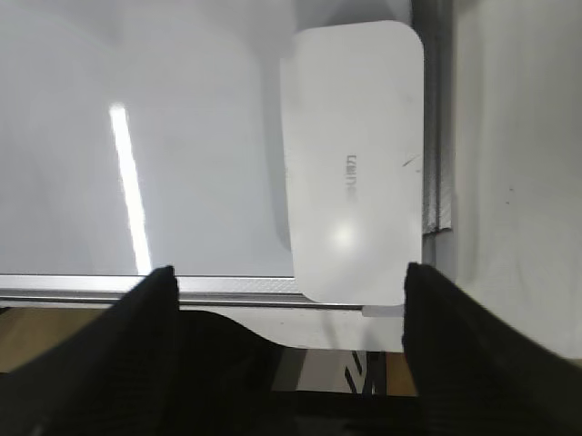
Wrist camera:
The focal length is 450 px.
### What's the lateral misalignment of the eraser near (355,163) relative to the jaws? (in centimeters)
Roughly 3.1 cm to the right for the eraser near (355,163).

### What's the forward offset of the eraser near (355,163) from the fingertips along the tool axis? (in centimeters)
Approx. 8.6 cm.

